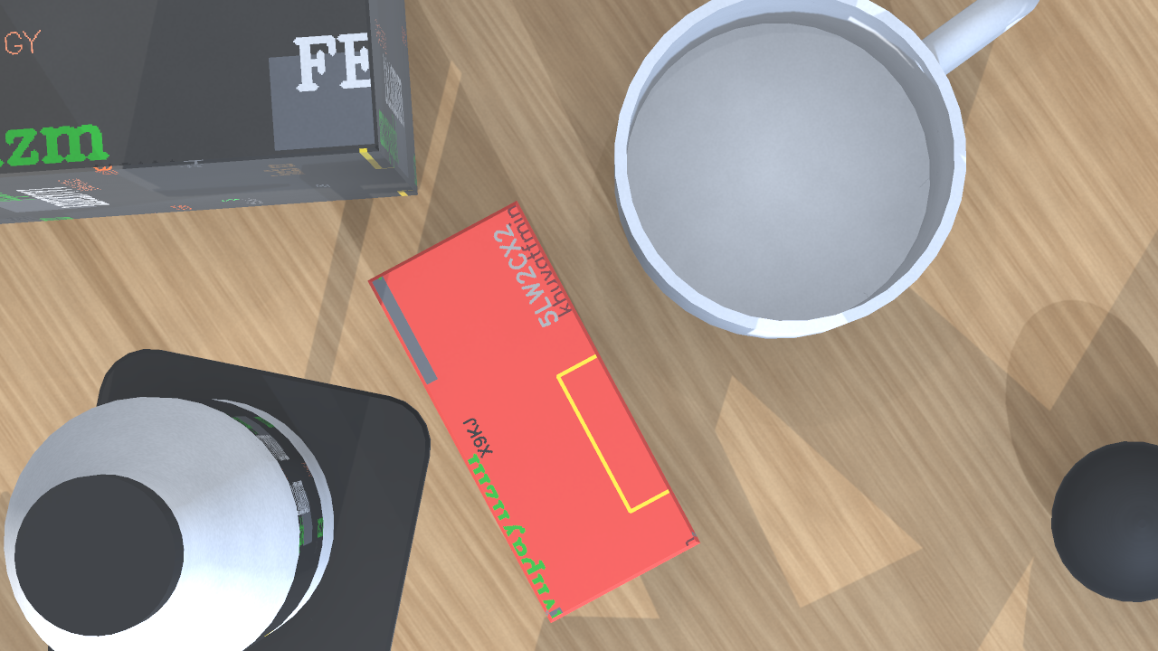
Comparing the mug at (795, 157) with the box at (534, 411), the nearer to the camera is the box.
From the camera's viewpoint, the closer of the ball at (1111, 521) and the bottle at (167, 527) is the bottle.
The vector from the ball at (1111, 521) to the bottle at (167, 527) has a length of 38.8 centimetres.
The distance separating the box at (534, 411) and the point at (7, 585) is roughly 23.9 centimetres.
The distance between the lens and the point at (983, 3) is 110.1 centimetres.
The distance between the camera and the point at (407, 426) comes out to 104.0 centimetres.
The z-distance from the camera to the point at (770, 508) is 117.3 centimetres.
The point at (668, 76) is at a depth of 117.2 centimetres.
